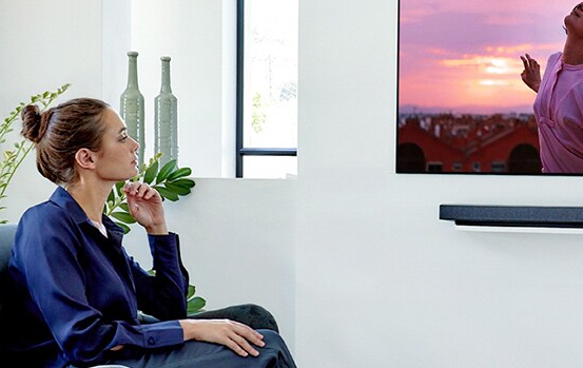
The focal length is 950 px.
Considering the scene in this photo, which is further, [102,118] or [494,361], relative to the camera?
[494,361]

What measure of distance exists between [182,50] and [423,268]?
7.61ft

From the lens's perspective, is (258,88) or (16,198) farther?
(258,88)

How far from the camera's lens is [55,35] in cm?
415

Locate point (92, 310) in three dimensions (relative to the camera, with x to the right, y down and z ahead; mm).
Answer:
(-422, 268, 2020)

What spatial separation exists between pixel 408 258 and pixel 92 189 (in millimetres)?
1925

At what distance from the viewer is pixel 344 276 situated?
3.94m

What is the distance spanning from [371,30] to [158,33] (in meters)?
2.06

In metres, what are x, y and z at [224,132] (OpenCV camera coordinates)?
(-0.39, -0.30, 5.55)

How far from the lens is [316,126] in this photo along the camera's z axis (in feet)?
12.9

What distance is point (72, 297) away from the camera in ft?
6.61

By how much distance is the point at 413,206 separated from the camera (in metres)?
3.89

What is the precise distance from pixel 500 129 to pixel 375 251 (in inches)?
28.2

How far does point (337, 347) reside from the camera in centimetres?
396

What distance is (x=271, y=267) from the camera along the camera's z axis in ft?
13.3

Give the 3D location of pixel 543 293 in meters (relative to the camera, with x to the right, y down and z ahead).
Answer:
(1.03, 0.45, 3.85)

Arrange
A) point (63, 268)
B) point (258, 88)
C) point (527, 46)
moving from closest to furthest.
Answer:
point (63, 268) → point (527, 46) → point (258, 88)

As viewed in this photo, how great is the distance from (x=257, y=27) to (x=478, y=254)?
2435 millimetres

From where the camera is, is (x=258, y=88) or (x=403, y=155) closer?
(x=403, y=155)

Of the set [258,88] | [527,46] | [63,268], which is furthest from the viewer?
[258,88]

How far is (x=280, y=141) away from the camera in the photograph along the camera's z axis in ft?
18.7

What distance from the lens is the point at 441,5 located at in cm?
384

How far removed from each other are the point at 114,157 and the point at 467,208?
5.98 feet
